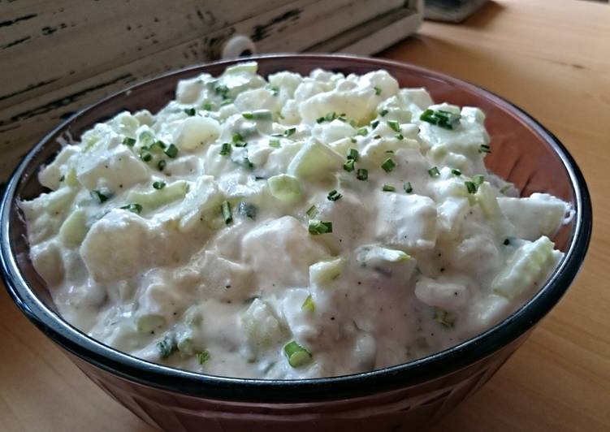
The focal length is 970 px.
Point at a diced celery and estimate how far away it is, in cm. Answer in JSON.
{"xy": [524, 268], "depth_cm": 31.6}
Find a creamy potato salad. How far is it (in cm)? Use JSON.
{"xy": [289, 229], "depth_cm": 31.2}
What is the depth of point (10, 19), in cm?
40.5
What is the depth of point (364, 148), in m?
0.34
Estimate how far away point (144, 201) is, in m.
0.34
